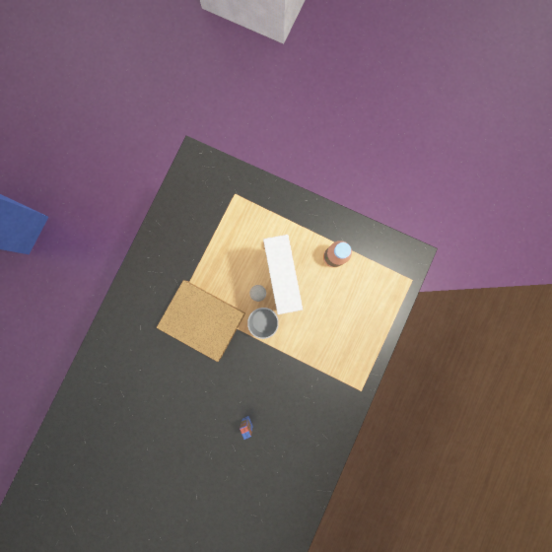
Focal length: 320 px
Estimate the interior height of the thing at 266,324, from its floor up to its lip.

6.0 centimeters.

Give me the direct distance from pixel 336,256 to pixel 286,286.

17.1 centimeters.

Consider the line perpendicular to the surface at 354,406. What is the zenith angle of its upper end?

0°.

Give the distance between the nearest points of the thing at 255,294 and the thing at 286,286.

1.6 centimeters.

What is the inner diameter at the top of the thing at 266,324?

5.7 centimeters.

